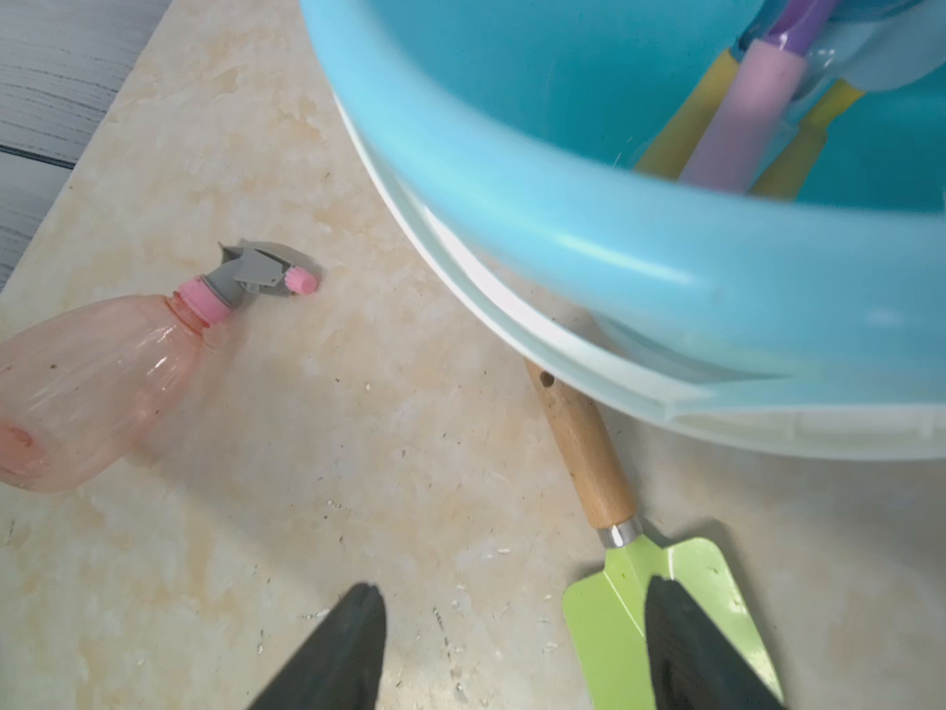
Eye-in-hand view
1. Would the hand remain short of the trowel seen at x=617, y=534 following a 0.18 m forward move along its axis? (yes/no)
no
2. Figure out whether the trowel seen at x=617, y=534 lies left or right of the hand.
right
